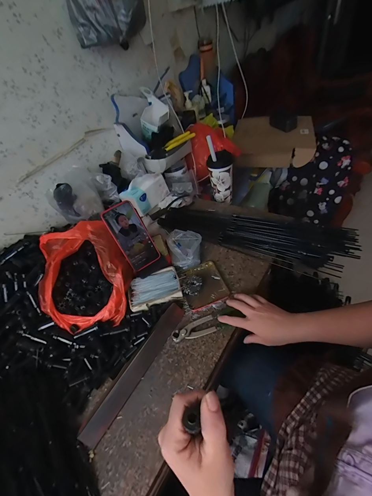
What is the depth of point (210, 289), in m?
0.564
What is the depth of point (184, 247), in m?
0.614
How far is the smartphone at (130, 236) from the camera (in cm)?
56.1
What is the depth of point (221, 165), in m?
0.742
